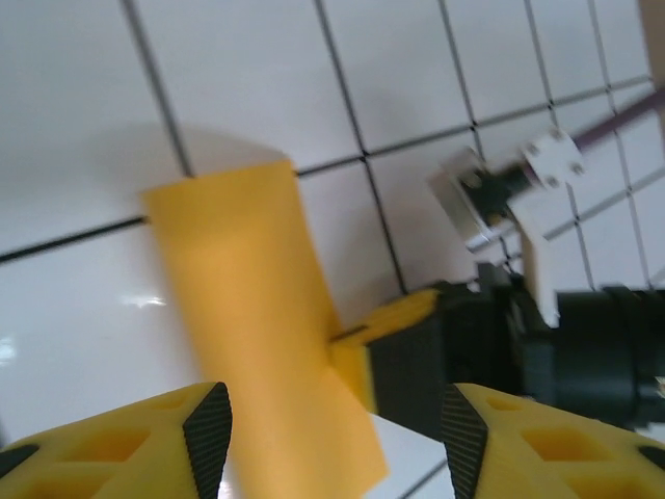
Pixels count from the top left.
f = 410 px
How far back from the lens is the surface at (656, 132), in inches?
17
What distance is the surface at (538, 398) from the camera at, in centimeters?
15
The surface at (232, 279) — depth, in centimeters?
20
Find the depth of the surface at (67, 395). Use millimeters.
162
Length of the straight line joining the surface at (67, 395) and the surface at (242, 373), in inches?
3
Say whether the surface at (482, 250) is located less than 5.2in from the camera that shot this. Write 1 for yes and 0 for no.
0
